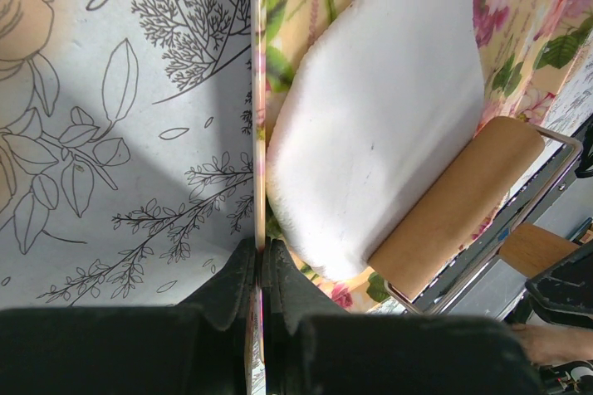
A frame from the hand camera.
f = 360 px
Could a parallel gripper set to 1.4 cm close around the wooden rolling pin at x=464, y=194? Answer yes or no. No.
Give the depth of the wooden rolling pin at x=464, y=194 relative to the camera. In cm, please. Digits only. 18.2
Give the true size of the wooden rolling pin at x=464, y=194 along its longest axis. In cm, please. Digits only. 10.5
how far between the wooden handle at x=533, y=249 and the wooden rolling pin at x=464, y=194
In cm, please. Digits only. 4.0
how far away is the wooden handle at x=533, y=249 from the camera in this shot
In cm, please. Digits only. 15.2
